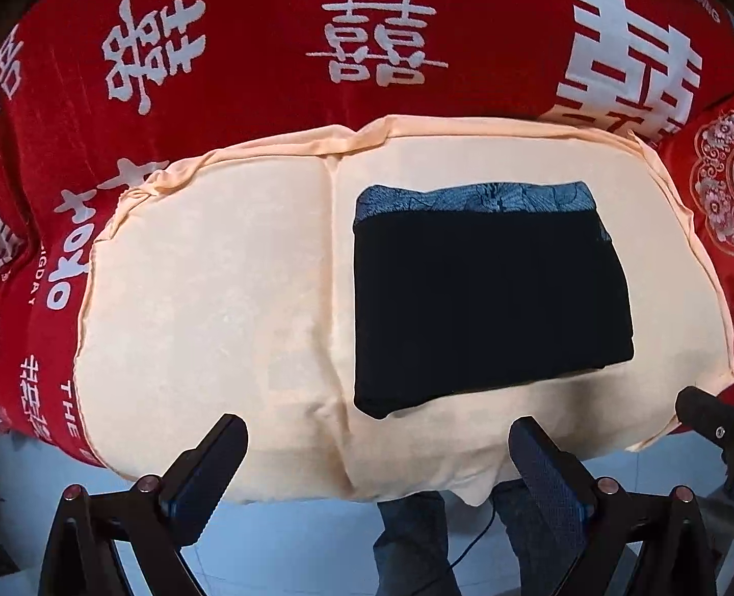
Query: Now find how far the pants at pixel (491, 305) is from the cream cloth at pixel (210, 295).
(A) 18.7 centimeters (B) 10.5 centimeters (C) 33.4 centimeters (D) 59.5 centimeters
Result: (C)
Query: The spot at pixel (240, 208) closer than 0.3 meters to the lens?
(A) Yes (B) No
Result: (B)
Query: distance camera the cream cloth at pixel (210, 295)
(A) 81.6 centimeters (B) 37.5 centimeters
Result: (B)
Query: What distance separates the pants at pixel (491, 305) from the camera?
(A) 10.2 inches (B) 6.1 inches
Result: (A)
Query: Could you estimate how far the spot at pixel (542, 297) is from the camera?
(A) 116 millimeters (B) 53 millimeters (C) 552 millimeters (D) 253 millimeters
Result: (D)
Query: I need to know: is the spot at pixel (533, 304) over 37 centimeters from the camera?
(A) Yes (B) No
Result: (B)
